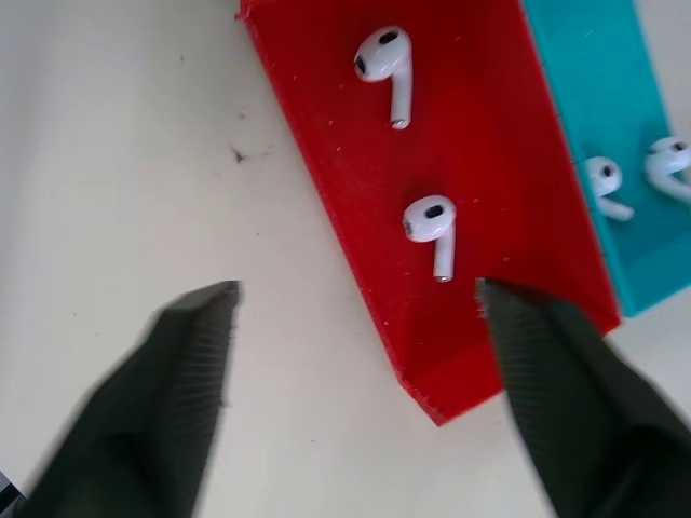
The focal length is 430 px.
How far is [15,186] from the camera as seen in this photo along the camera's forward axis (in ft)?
0.470

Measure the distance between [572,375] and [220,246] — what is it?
12.5 centimetres

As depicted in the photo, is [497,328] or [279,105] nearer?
[497,328]

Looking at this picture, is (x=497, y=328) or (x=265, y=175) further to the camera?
(x=265, y=175)

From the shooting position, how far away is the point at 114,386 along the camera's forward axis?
6.5 centimetres

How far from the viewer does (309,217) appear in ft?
0.540

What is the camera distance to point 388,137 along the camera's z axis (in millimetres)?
166

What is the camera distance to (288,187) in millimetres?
162

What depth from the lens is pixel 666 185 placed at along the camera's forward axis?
0.612ft

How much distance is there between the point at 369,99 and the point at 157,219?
0.091 m

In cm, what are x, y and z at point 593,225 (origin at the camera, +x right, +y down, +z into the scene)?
(9.2, -1.2, 15.2)

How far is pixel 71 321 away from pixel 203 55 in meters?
0.106

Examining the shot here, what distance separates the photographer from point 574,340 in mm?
69

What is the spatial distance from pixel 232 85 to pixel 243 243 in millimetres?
57

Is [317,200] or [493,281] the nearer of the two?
[493,281]

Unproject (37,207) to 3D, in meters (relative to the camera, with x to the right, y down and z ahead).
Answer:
(-0.105, -0.018, 0.145)

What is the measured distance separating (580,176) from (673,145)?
0.073m

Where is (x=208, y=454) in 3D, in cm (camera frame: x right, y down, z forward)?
(-2.5, 3.7, 7.9)

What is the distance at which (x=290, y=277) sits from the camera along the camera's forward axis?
16.5 cm

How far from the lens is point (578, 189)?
0.149 m

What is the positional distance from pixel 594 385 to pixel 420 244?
11.4 centimetres
